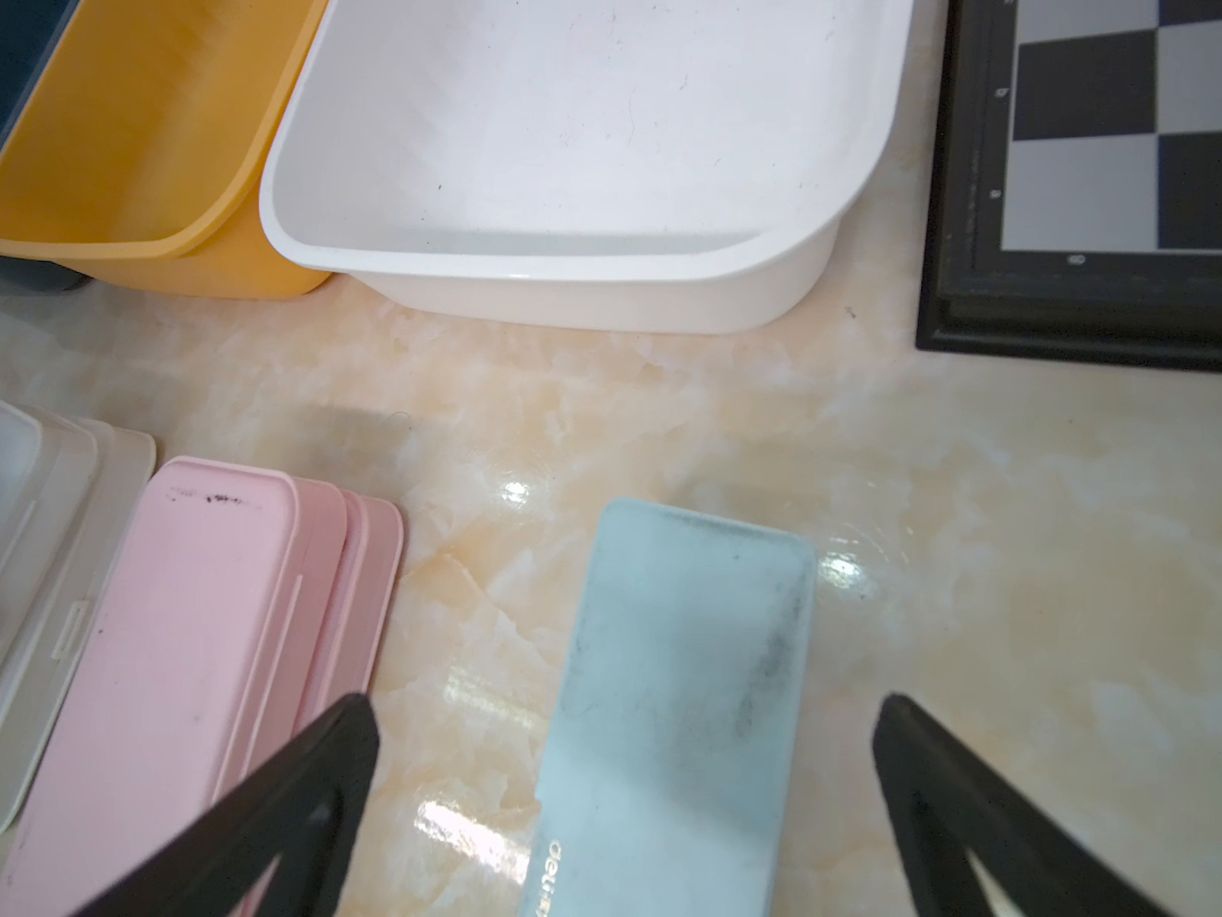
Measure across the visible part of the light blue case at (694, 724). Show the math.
Physical size: about 6.3 cm
Edge pixels: (557, 705), (793, 739)
Size in pixels = sqrt((793 - 557)^2 + (739 - 705)^2) = 238 px
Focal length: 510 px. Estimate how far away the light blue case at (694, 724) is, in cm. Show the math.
Depth = focal length * physical size / size in pixels = 510 * 6.3 / 238 = 13.5 cm
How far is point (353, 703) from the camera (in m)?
0.093
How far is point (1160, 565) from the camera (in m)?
0.153
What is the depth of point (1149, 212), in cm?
14.4
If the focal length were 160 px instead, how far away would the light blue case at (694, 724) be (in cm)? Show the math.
Depth = focal length * physical size / size in pixels = 160 * 6.3 / 238 = 4.2 cm
